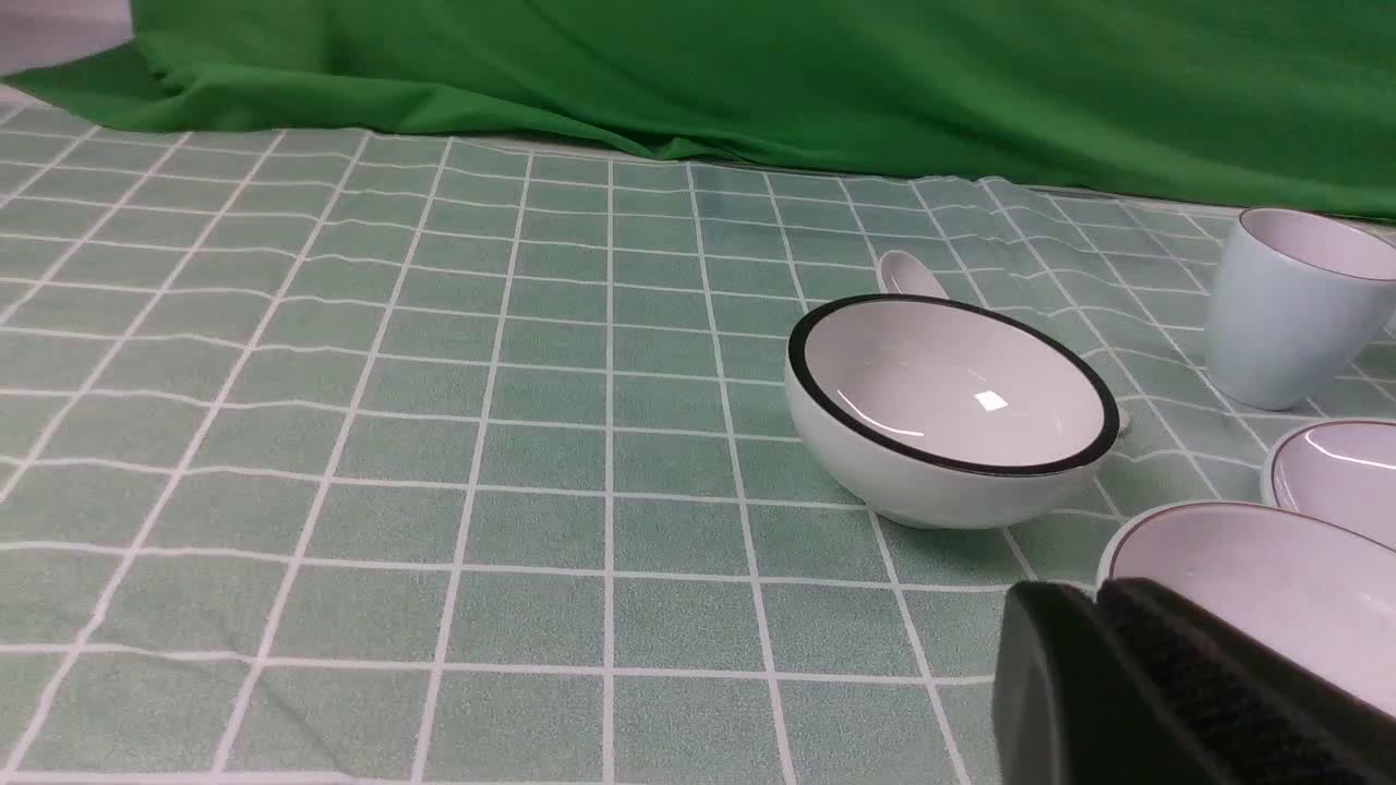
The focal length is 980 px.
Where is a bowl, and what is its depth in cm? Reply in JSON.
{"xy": [952, 412], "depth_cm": 36.9}
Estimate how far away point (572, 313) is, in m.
0.44
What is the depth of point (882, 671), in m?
0.29
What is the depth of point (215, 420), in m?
0.35
